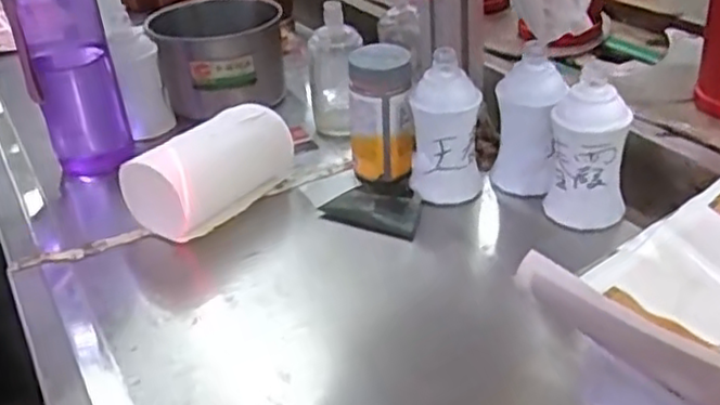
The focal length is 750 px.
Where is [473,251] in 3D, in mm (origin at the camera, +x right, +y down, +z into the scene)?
(97, 42, 636)

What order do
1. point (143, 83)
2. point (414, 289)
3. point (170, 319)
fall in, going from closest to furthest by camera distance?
point (170, 319) < point (414, 289) < point (143, 83)

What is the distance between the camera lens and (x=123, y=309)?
20.79 inches

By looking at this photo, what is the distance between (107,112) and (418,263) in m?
0.403

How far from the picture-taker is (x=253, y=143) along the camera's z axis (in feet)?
2.025

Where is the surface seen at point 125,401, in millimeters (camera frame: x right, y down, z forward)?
(-139, 118, 440)

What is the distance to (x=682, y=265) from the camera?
1.358 feet

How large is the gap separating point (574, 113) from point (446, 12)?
0.193 meters

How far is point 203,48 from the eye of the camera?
0.724m

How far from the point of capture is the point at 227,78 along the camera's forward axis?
0.733 m

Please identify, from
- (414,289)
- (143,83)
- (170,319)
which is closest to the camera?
(170,319)

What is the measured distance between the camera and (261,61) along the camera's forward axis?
2.457 feet

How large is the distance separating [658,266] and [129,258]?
1.243ft

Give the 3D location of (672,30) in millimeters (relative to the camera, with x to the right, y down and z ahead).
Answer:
(331, -182, 789)

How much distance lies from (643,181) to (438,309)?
20.7 cm

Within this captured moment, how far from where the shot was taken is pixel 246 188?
0.618 m

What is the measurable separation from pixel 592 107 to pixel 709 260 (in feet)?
0.496

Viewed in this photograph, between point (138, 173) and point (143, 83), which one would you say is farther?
point (143, 83)

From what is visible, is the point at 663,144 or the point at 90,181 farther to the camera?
the point at 90,181

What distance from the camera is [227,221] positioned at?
1.960ft

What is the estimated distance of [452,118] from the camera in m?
0.574

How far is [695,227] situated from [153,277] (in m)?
0.373
